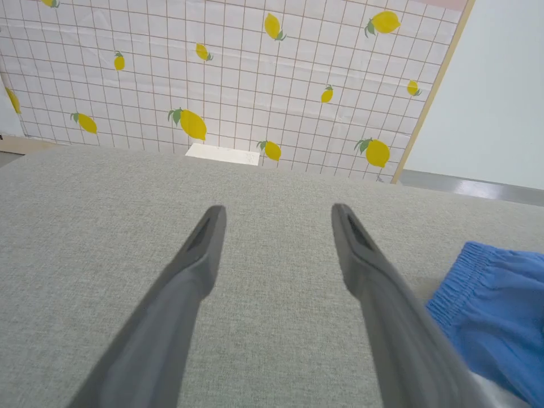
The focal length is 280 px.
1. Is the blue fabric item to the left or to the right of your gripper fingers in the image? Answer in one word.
Right
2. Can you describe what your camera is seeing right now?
Two dark gripper fingers reach over a grey textured surface, with a bunched blue cloth item at the right and a white grid-patterned backdrop with yellow lemons behind.
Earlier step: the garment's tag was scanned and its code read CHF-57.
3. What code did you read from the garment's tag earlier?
The tag's code was CHF-57.
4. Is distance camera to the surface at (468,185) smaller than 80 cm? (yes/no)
no
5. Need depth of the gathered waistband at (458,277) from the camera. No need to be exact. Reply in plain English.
It's roughly 22 cm from the lens.
